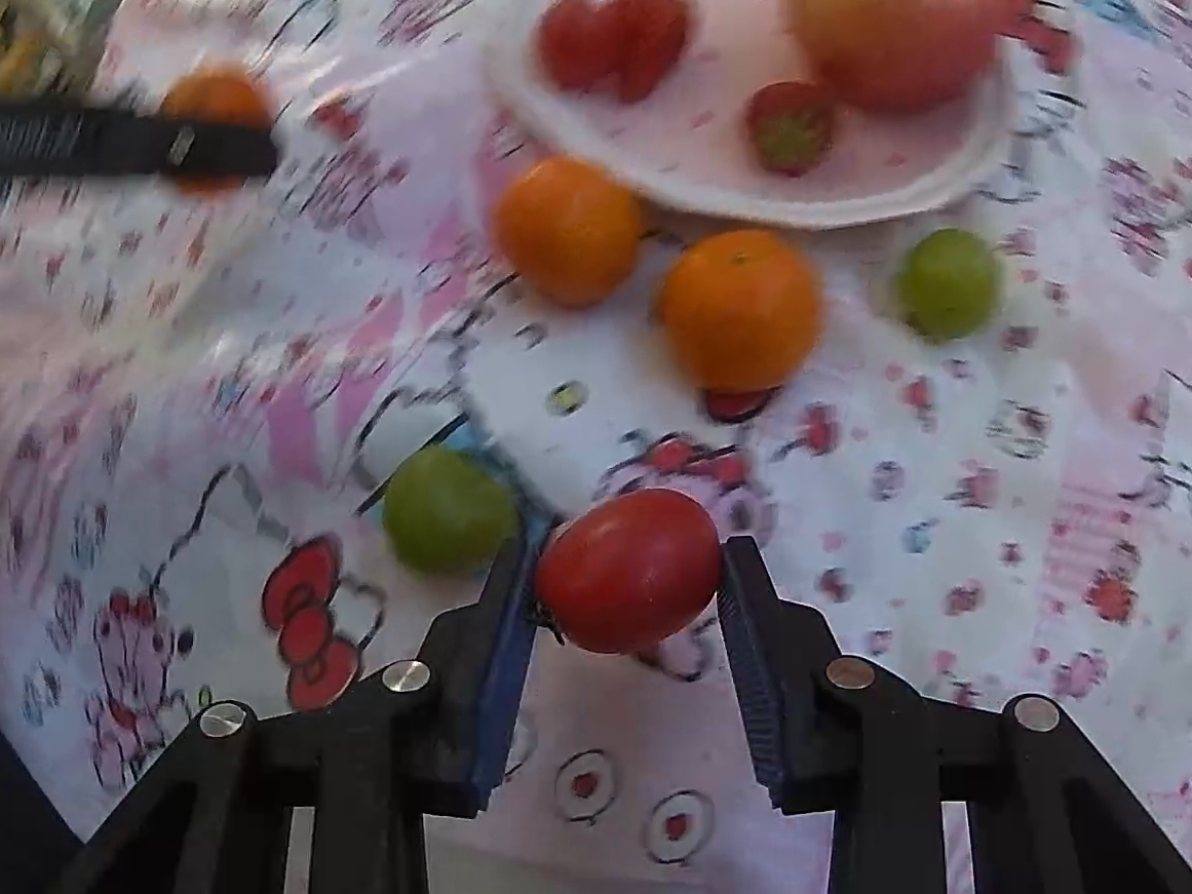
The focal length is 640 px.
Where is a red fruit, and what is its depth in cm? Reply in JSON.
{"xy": [632, 568], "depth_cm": 10.3}
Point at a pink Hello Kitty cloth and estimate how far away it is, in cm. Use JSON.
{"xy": [148, 531], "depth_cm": 15.2}
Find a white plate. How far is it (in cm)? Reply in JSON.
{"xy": [679, 147], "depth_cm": 20.9}
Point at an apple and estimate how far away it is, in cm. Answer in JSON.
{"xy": [895, 3], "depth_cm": 15.4}
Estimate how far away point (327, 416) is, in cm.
16.3
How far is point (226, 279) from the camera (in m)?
0.196
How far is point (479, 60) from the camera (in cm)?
21.9
